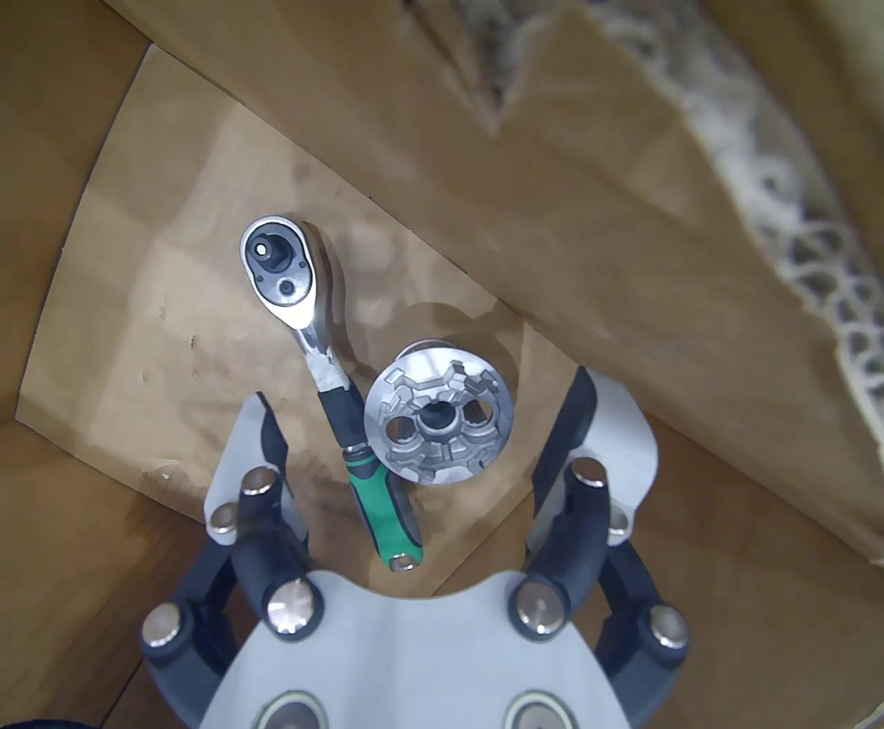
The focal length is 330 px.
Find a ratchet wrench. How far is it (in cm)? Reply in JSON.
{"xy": [280, 254], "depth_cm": 13.7}
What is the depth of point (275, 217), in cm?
13.3
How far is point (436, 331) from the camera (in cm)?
17.5
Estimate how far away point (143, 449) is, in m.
0.19
